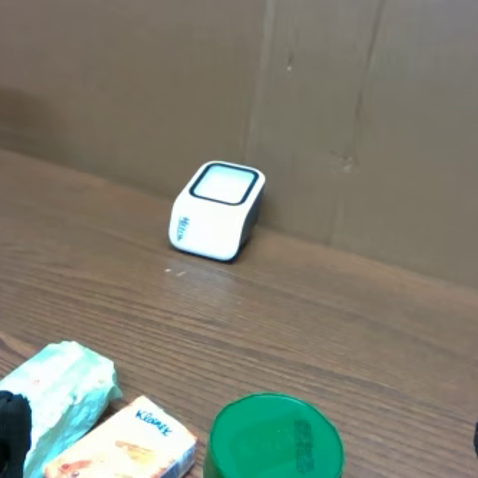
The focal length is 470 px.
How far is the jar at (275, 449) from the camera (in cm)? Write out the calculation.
Real span: about 6.3 cm
Endpoints: (208, 449), (341, 449)
Span in pixels = 341 - 208 = 133 px
Depth = focal length * real span / span in pixels = 470 * 6.3 / 133 = 22.3 cm
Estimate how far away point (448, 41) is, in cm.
51.6
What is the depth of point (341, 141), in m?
0.602
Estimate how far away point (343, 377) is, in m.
0.397
